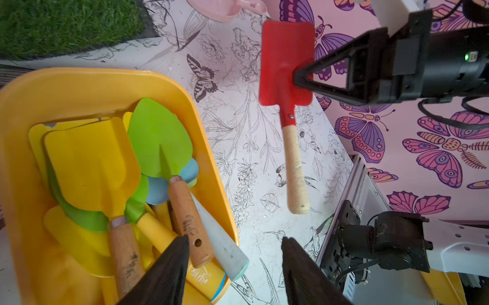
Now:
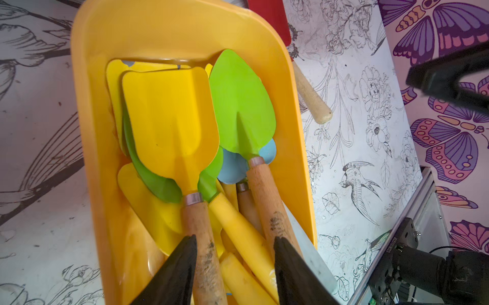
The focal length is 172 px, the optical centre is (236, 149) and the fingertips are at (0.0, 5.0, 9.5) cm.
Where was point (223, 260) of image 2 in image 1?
[150, 268]
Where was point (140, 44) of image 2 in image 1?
[60, 109]
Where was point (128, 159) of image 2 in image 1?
[55, 203]
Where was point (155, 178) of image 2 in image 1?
[84, 214]
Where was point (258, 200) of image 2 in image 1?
[175, 210]
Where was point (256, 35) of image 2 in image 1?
[161, 85]
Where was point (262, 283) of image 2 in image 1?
[187, 280]
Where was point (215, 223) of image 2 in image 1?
[142, 239]
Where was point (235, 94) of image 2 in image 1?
[155, 130]
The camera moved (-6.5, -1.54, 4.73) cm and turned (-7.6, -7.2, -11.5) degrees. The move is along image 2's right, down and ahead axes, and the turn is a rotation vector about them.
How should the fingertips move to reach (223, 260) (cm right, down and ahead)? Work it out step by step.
Match in image 1: (150, 268)
Lens distortion: small
Corrected for the turn = (150, 268) rotated by (7.6, 7.2, 11.5) degrees = (163, 217)
Shift in x = 163 - 223 = -60 px
Pixels from centre = 163 - 236 = -73 px
Depth = (focal length · move right - pixels from centre · move ahead) / shift = (172 · (-6.5) - (-73) · 4.73) / (-60) = (-1118 - (-345.29)) / (-60) = -772.71 / (-60) = 12.9 cm
Right of the camera ≈ -1.0 cm
Down from the camera ≈ 7.8 cm
From the fingertips = (right, down, depth) - fingertips = (-1.0, 7.8, 12.9) - (0.0, 5.0, 9.5) = (-1.0, 2.8, 3.4) cm
Between the fingers? no
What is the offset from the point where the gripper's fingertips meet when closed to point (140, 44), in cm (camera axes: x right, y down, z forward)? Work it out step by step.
Match in image 1: (60, 109)
Lens distortion: small
Corrected for the turn = (60, 109) rotated by (7.6, 7.2, 11.5) degrees = (104, 59)
Shift in x = 104 - 140 = -36 px
Pixels from centre = 104 - 236 = -132 px
Depth = (focal length · move right - pixels from centre · move ahead) / shift = (172 · (-6.5) - (-132) · 4.73) / (-36) = (-1118 - (-624.36)) / (-36) = -493.64 / (-36) = 13.7 cm
Right of the camera ≈ -7.6 cm
Down from the camera ≈ -7.8 cm
From the fingertips = (right, down, depth) - fingertips = (-7.6, -7.8, 13.7) - (0.0, 5.0, 9.5) = (-7.6, -12.8, 4.2) cm
Between the fingers? no
